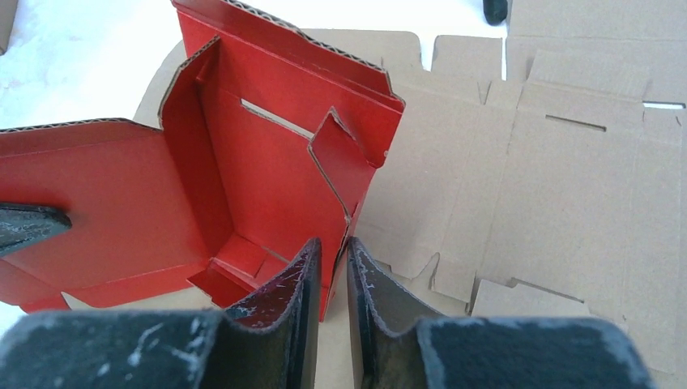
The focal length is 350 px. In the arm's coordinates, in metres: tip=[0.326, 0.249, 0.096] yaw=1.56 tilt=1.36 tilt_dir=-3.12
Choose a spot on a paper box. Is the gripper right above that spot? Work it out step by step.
Paper box: at (196, 200)
Where the gripper would land: (352, 288)
Offset right in the picture ≈ -0.059 m
Offset up in the picture ≈ 0.017 m
Picture right, in the arm's axes = (cos(yaw), sin(yaw)) = (cos(1.56), sin(1.56)) = (0.011, 1.000)
Picture up, in the arm's axes = (-sin(yaw), cos(yaw)) = (-1.000, 0.011)
Move = offset right × picture right + offset up × picture up = -0.059 × (0.011, 1.000) + 0.017 × (-1.000, 0.011) = (-0.018, -0.059) m
Target = tip + move = (0.326, 0.249) + (-0.018, -0.059) = (0.308, 0.190) m
Length of the move = √((-0.018)² + (-0.059)²) = 0.062 m
Lined up (within 0.02 m)? 0.062 ≥ 0.02, so no
